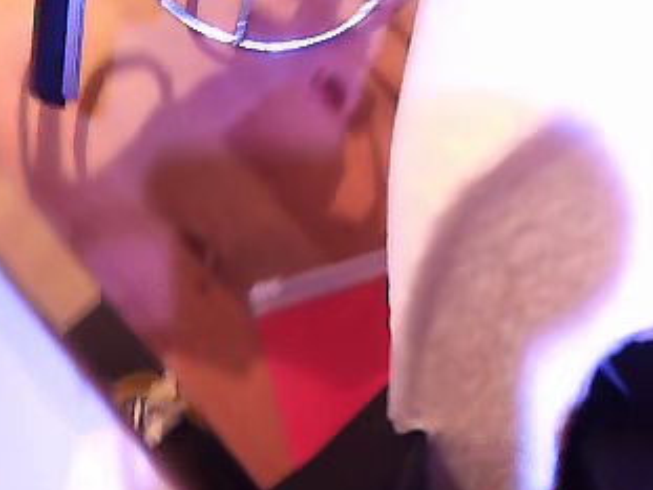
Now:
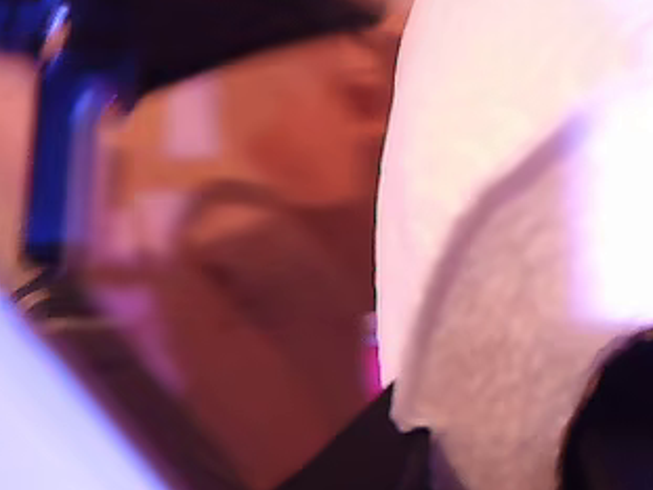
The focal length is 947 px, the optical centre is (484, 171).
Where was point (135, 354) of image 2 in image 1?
[118, 307]
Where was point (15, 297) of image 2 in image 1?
[9, 255]
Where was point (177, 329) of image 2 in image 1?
[158, 284]
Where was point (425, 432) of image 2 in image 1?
on the gripper
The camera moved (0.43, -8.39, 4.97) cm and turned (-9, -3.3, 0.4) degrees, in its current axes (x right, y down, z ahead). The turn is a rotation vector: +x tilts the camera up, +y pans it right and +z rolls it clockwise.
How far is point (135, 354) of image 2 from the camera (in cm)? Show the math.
In image 1: (118, 307)
Lens distortion: small
With the camera's turn undone = (118, 307) rotated by (9, 3.3, -0.4) degrees = (183, 158)
Parallax in y = 158 - 354 = -196 px
Pixels from centre = 158 - 171 = -13 px
Depth = (focal length * move down - pixels from centre * move ahead) / parallax = (947 * (-8.39) - (-13) * 4.97) / (-196) = (-7945.33 - (-64.61)) / (-196) = -7880.72 / (-196) = 40.2 cm
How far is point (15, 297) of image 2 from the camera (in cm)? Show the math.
In image 1: (9, 255)
Lens distortion: small
With the camera's turn undone = (9, 255) rotated by (9, 3.3, -0.4) degrees = (76, 109)
Parallax in y = 109 - 297 = -188 px
Pixels from centre = 109 - 171 = -62 px
Depth = (focal length * move down - pixels from centre * move ahead) / parallax = (947 * (-8.39) - (-62) * 4.97) / (-188) = (-7945.33 - (-308.14)) / (-188) = -7637.19 / (-188) = 40.6 cm
